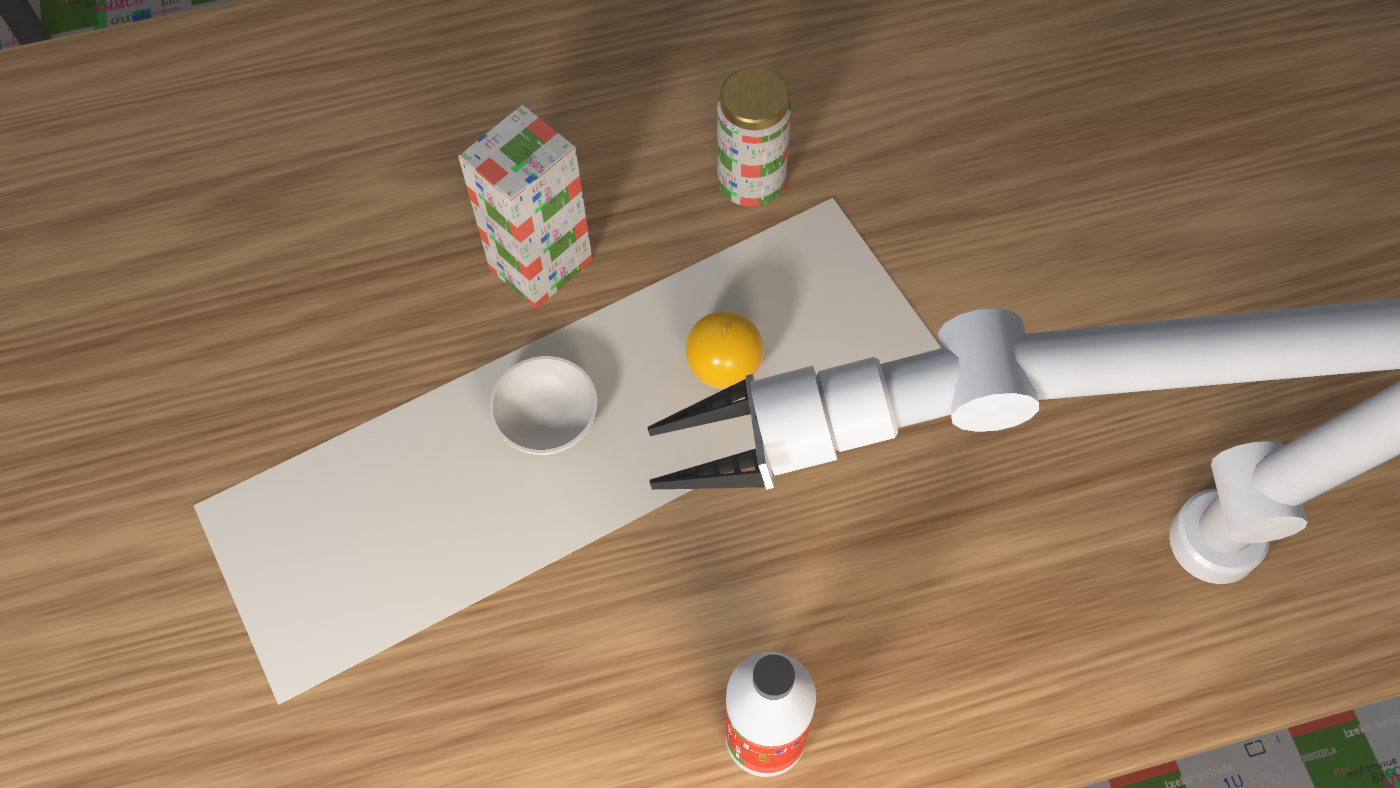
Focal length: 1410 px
Give the depth of the box at (528, 205) relative to the camera.
[a] 1.22m [b] 0.29m [c] 2.52m [d] 0.59m

[a]

how much farther is the bowl at (543, 405) compared to the surface at (793, 716)
[a] 0.28m [b] 0.17m

[a]

Which has the larger distance to the camera, the bottle at (768, 713) or the surface at (524, 230)?
[a] the surface at (524, 230) [b] the bottle at (768, 713)

[a]

how far is the box at (528, 205) from the bottle at (768, 713) in real life
[a] 0.24m [b] 0.48m

[b]

If you measured straight from the jar at (753, 136) to the surface at (1252, 155) with a ruler, what would you get?
[a] 0.53m [b] 0.87m

[a]

How far does the surface at (547, 294) lie from the point of view of this shot?
[a] 1.36m [b] 2.59m [c] 4.95m

[a]

Would you say the jar at (753, 136) lies more than 0.5m from where the camera is?
[a] No [b] Yes

[b]

